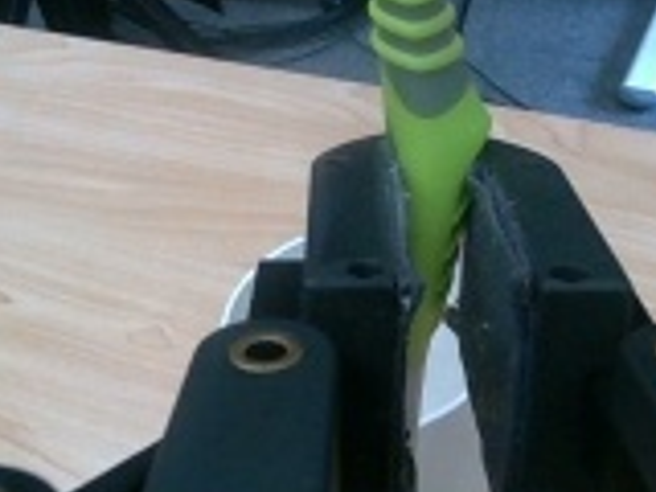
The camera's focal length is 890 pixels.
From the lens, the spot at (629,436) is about 7.3 cm away.
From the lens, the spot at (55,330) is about 38.3 cm away.
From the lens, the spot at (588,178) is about 40.9 cm away.
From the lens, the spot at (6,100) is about 51.9 cm away.
